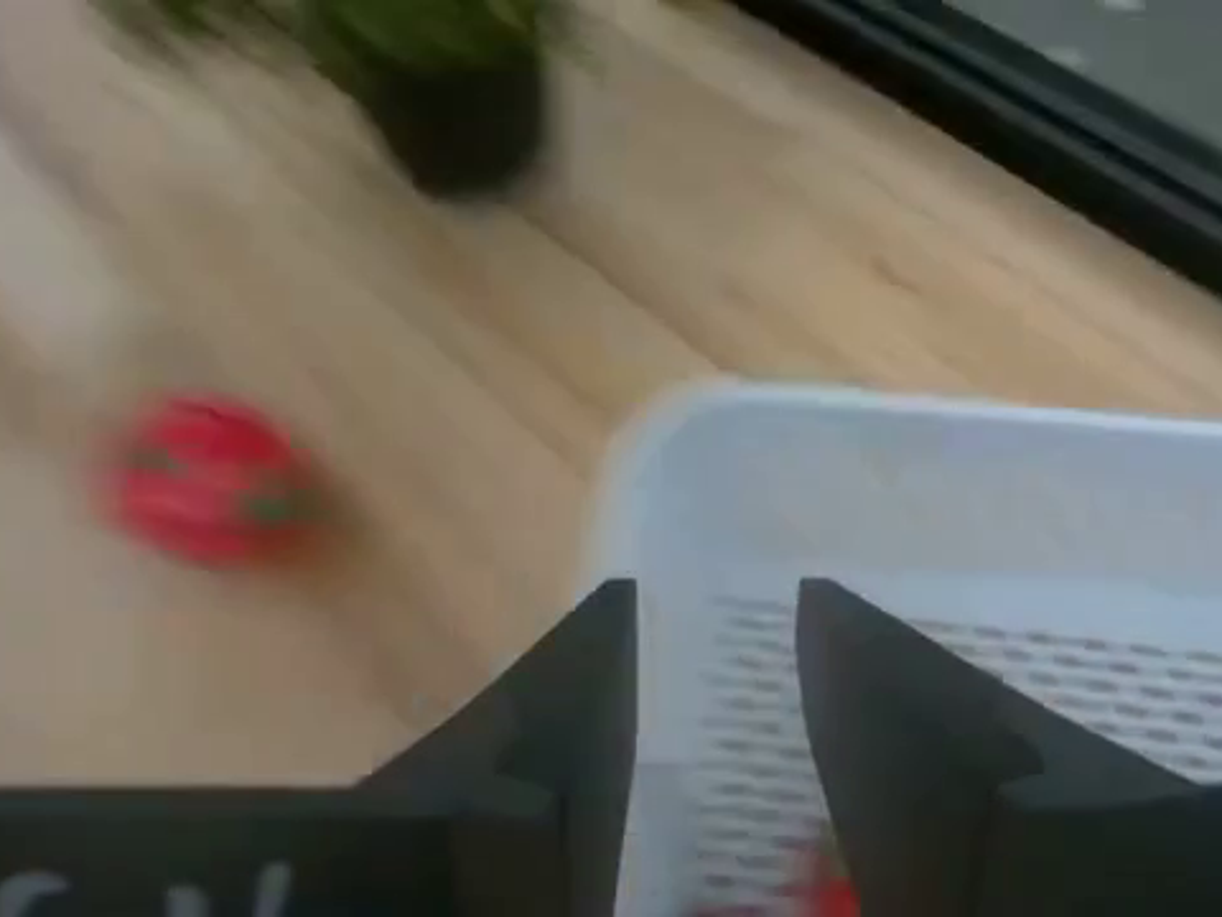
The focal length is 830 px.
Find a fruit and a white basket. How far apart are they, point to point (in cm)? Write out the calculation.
Fruit: pixel (212, 482), depth ≈ 22.1 cm
White basket: pixel (1197, 574), depth ≈ 22.7 cm
Difference across the image ≈ 27.1 cm
Depth difference = 22.7 − 22.1 = 0.6 cm
Straight-line distance = √(difference across the image² + depth difference²) = √(27.1² + 0.6²) = 27.1 cm
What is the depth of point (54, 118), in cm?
35.4
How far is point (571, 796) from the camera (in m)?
0.060
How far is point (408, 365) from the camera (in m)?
0.286
